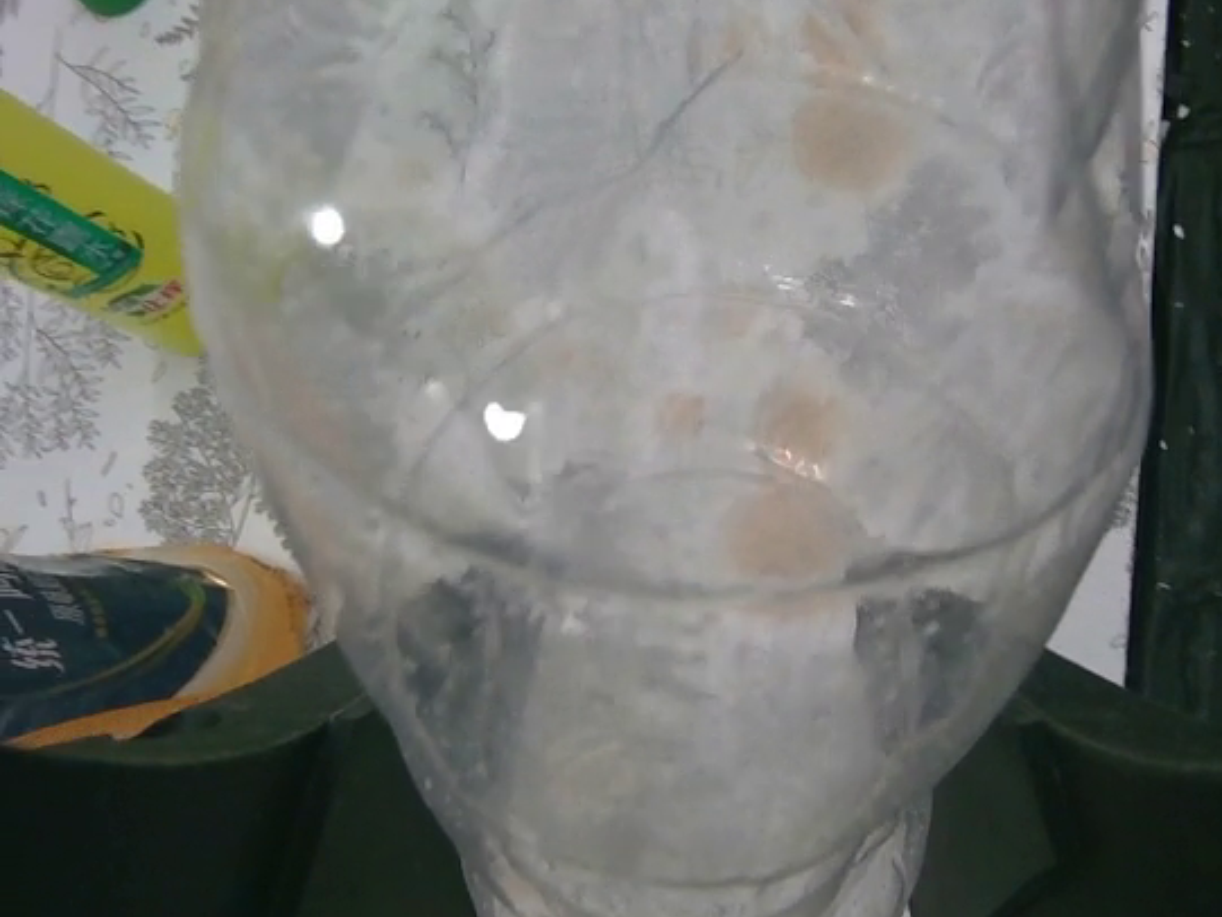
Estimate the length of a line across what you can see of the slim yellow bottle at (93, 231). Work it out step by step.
Real span ≈ 3.9 cm
Opposite edges: (55, 292), (130, 174)
Apparent span = √((130 − 55)² + (292 − 174)²) = 140 px
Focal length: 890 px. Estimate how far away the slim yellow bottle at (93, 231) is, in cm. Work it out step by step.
Depth = focal length × real span / apparent span = 890 × 3.9 / 140 = 24.8 cm
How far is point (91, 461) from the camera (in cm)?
31.2
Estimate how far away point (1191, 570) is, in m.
0.29
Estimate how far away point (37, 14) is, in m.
0.34
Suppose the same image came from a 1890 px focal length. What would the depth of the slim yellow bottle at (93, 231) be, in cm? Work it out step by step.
Depth = focal length × real span / apparent span = 1890 × 3.9 / 140 = 52.6 cm
